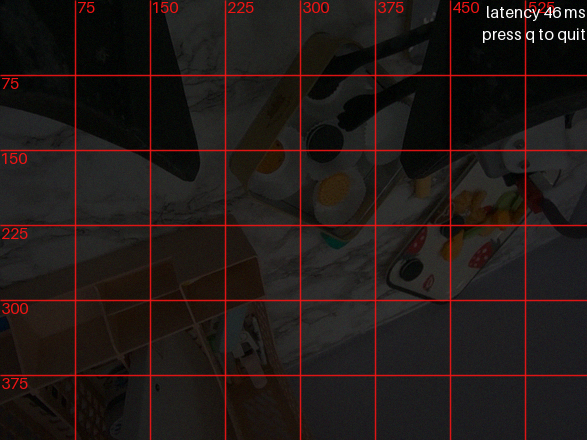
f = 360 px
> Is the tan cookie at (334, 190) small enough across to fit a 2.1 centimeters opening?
nope
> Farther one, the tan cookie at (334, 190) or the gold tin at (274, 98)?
tan cookie
